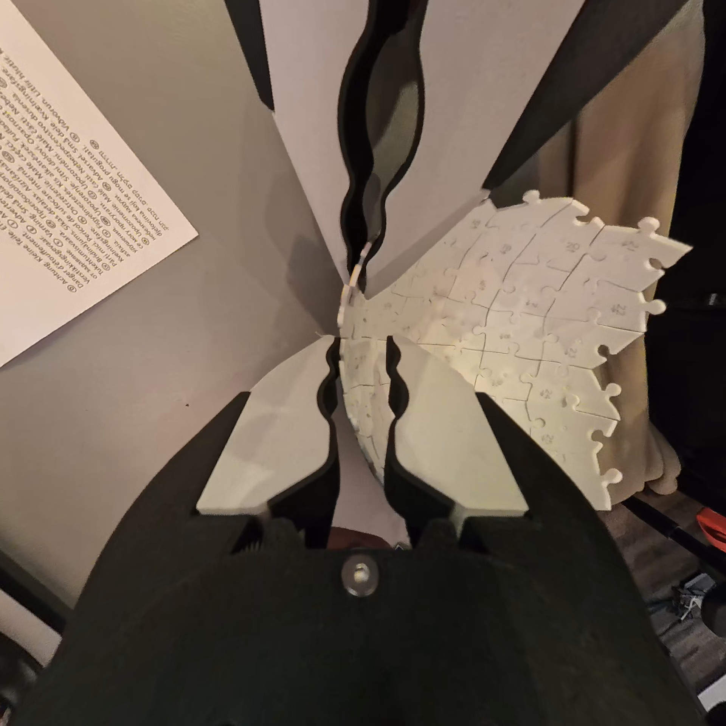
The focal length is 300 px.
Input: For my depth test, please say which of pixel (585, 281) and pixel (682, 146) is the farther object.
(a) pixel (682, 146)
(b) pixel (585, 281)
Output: (a)
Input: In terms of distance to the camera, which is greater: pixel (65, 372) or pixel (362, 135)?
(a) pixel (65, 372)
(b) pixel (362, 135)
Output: (a)
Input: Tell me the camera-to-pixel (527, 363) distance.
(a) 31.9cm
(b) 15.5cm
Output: (b)
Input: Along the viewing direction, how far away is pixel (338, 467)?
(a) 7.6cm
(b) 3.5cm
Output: (a)
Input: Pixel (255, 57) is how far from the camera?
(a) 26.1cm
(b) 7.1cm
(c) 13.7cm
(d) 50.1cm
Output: (b)
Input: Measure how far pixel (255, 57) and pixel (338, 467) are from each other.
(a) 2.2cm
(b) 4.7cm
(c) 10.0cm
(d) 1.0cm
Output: (c)
